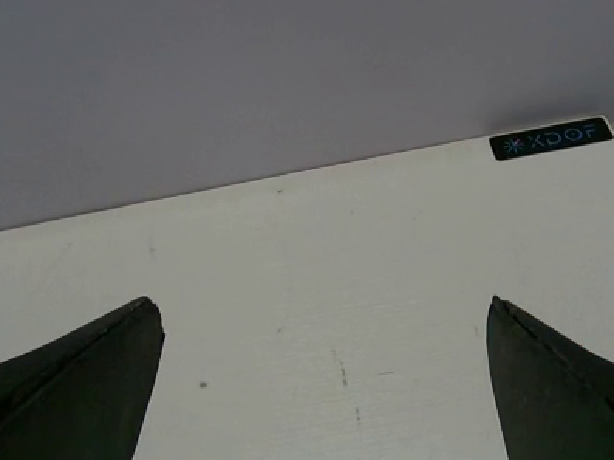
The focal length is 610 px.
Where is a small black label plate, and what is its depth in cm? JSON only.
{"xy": [562, 137], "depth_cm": 57.1}
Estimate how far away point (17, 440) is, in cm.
8.6
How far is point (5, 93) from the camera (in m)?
0.507
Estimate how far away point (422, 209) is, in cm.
54.6
